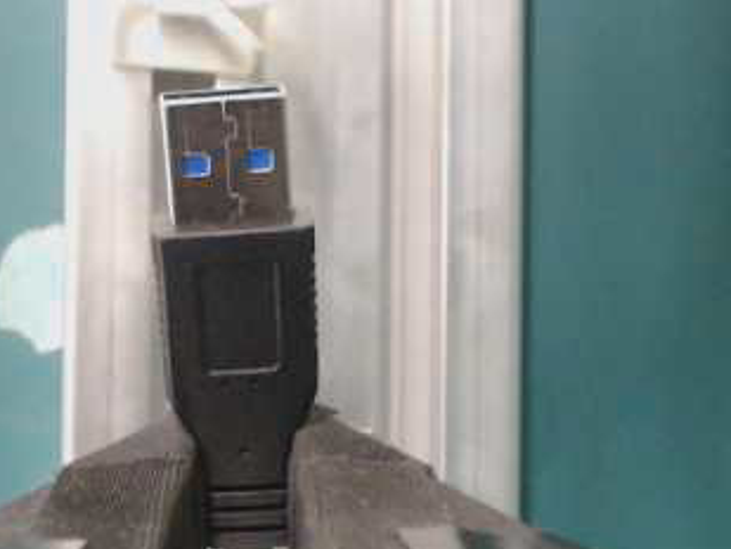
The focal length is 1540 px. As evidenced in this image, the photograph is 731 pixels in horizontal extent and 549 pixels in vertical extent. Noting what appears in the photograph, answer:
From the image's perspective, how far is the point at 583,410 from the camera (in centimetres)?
23.4

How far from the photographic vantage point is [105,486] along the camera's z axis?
121mm

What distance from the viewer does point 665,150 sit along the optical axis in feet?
0.790

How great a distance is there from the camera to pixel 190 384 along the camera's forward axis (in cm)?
15.4

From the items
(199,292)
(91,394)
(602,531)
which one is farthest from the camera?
(602,531)

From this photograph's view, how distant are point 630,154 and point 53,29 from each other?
0.291 feet

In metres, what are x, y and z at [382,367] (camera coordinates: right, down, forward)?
(0.002, 0.012, 0.203)

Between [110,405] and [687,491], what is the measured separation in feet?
0.304

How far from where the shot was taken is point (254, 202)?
157 mm

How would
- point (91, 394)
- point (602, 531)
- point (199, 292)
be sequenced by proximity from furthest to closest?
point (602, 531) > point (91, 394) > point (199, 292)

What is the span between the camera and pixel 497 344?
0.670ft

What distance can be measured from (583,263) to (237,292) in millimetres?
94

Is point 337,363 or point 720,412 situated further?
point 720,412

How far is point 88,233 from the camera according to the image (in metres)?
0.196

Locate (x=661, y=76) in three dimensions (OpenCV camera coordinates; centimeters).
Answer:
(4.5, -3.0, 24.2)

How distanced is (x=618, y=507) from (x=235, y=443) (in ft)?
0.314

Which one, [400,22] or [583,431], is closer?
[400,22]

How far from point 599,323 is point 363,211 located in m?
0.050

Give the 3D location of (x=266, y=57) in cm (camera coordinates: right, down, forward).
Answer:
(-1.3, -2.8, 20.5)

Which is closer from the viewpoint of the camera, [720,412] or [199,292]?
[199,292]

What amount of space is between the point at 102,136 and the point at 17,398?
4.5 centimetres

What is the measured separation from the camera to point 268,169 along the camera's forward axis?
0.158m

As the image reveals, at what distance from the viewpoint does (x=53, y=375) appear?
8.66 inches
